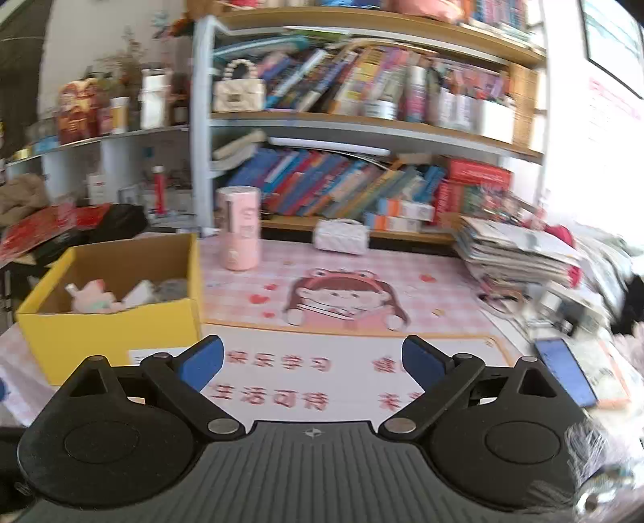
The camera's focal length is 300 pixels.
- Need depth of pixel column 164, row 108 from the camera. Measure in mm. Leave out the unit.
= 630
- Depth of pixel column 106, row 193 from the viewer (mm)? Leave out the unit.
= 846
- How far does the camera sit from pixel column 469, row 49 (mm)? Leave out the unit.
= 583
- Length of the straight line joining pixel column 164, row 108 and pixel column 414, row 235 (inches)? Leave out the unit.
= 29.0
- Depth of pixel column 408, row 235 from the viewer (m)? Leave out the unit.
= 0.750
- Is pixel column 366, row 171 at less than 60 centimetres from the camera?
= No.
